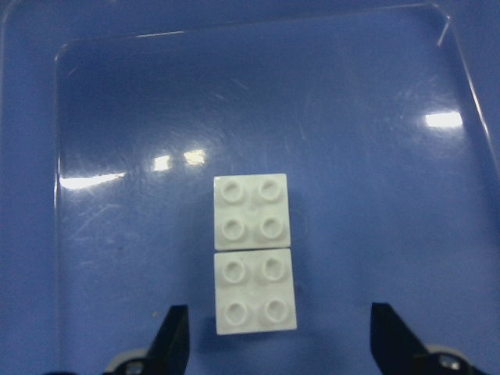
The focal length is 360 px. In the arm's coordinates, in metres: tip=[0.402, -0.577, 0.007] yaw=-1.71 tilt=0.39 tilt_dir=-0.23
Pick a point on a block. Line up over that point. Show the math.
Block: at (254, 279)
Spot straight below the gripper: (279, 320)
Error right in the picture ≈ -0.012 m
Error up in the picture ≈ 0.018 m
Picture right, in the arm's axes = (cos(yaw), sin(yaw)) = (cos(-1.71), sin(-1.71)) = (-0.139, -0.990)
Picture up, in the arm's axes = (-sin(yaw), cos(yaw)) = (0.990, -0.139)
Move = error right × picture right + error up × picture up = -0.012 × (-0.139, -0.990) + 0.018 × (0.990, -0.139) = (0.019, 0.009) m
Goal = tip + move = (0.402, -0.577) + (0.019, 0.009) = (0.421, -0.568) m
Length of the move = √(0.019² + 0.009²) = 0.021 m
Lined up before moving (within 0.02 m)? 0.021 ≥ 0.02, so no
